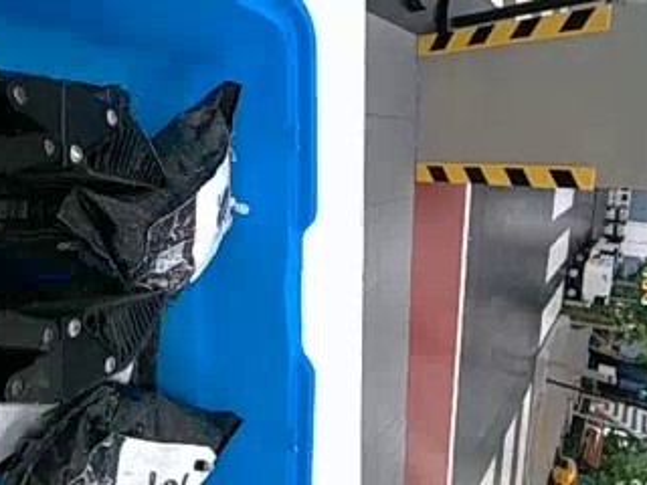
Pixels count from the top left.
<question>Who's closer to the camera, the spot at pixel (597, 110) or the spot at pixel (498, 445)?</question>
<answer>Closer: the spot at pixel (597, 110)</answer>
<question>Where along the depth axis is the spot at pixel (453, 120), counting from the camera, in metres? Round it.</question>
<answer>That's 2.1 meters.</answer>
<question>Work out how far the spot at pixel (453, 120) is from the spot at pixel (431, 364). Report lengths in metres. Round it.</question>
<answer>It comes to 1.6 meters.</answer>
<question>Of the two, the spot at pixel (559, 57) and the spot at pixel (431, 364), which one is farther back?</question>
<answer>The spot at pixel (431, 364) is the more distant one.</answer>
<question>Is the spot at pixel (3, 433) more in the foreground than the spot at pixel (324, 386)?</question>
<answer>Yes.</answer>
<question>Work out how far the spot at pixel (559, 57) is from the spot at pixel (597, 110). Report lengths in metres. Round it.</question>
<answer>Roughly 0.3 meters.</answer>
